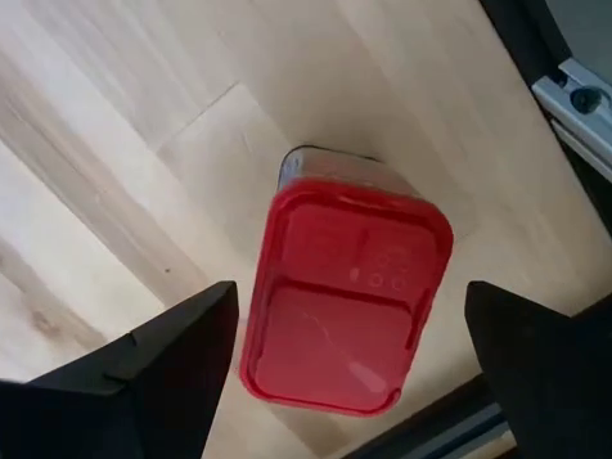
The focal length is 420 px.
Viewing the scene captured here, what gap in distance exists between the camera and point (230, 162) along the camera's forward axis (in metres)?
0.176

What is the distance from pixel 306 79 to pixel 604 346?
136 millimetres

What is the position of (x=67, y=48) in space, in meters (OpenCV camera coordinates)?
(-0.093, -0.070, 0.162)

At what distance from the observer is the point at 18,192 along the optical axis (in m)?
0.180

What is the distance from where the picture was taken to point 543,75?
0.166 m

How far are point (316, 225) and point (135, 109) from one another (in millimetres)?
110

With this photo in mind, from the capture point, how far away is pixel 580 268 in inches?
7.59

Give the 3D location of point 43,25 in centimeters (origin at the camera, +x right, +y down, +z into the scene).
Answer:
(-10.1, -7.8, 16.0)

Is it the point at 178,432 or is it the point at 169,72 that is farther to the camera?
the point at 169,72

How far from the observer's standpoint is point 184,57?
163mm

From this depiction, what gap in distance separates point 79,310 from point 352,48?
0.170 metres

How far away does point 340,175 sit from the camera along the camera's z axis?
0.111m

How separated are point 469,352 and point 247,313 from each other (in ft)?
0.370

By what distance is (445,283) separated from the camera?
0.638 ft

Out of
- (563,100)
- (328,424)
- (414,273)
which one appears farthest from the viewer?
(328,424)

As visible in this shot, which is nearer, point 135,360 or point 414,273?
point 135,360

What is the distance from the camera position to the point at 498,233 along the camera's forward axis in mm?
187

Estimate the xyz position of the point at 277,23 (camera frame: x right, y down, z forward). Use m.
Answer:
(-0.011, -0.079, 0.160)

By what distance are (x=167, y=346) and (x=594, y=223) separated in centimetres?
19.5

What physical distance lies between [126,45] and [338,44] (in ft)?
0.270

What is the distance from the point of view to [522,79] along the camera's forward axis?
166 millimetres

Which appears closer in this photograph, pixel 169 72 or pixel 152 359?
pixel 152 359

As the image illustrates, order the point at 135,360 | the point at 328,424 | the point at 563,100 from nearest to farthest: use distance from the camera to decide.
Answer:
the point at 135,360 → the point at 563,100 → the point at 328,424
